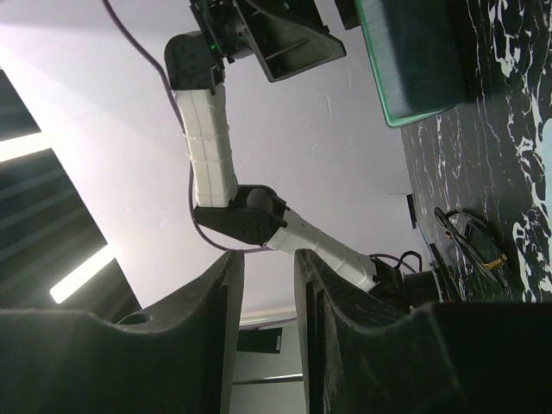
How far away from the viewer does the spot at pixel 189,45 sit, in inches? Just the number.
15.8
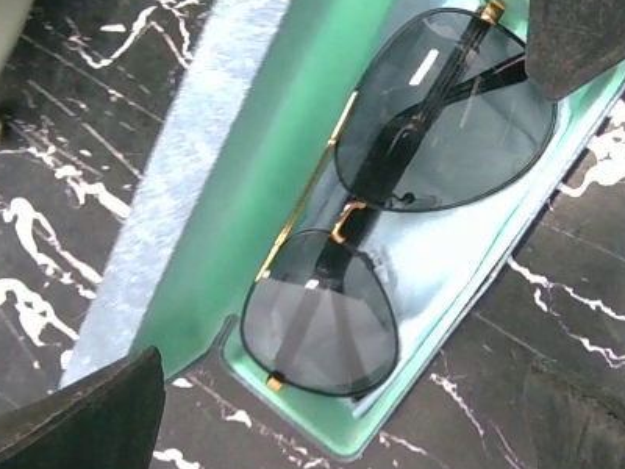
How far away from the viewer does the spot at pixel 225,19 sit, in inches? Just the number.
5.3
